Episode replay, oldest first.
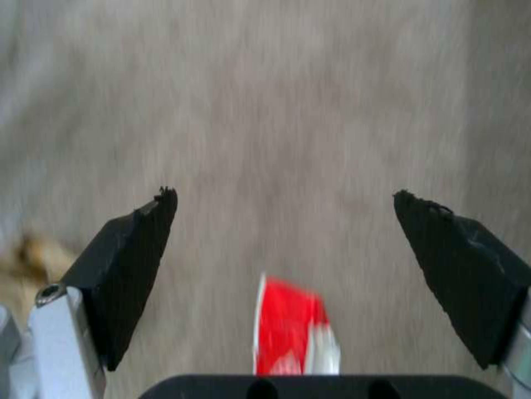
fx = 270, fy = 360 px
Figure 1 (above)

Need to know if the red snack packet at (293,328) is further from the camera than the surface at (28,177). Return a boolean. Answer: False
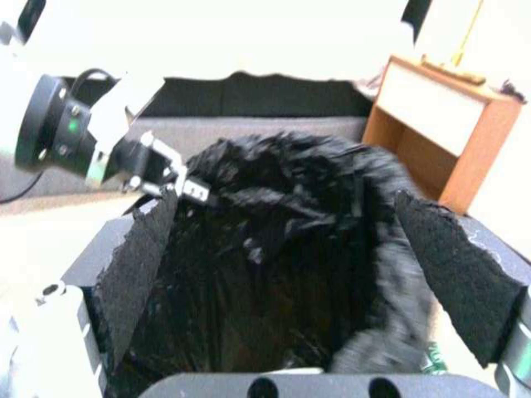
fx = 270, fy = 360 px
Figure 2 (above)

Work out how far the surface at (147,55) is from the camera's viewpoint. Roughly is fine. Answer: 67 cm.
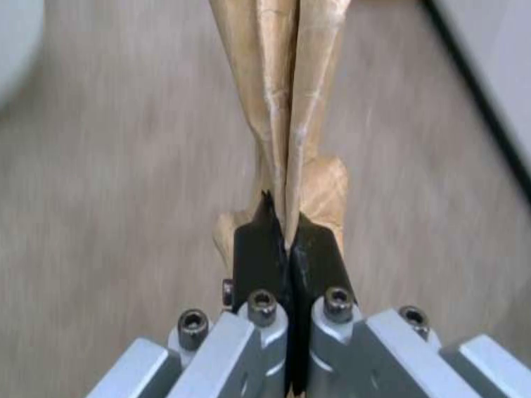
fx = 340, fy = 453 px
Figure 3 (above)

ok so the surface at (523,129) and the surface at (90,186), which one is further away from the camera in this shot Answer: The surface at (523,129).
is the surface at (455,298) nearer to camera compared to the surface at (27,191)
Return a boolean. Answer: False
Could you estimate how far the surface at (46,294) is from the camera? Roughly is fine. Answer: 37 cm.
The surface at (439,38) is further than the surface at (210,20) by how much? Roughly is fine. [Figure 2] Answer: 53 cm.
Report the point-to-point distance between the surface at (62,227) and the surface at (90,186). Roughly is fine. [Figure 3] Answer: 5 cm.
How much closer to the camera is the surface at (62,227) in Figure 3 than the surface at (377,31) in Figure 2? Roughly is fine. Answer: 73 cm.
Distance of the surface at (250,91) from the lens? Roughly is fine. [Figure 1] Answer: 44 cm.
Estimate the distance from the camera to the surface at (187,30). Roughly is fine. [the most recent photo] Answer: 60 cm.
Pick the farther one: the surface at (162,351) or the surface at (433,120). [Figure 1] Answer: The surface at (433,120).
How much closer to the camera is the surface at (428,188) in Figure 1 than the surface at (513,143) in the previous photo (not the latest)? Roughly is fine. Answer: 71 cm.
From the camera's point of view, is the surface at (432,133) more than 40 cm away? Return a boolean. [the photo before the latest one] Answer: True
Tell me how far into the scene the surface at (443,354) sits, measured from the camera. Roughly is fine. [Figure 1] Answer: 28 cm.
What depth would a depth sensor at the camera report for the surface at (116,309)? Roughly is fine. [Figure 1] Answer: 7 cm.
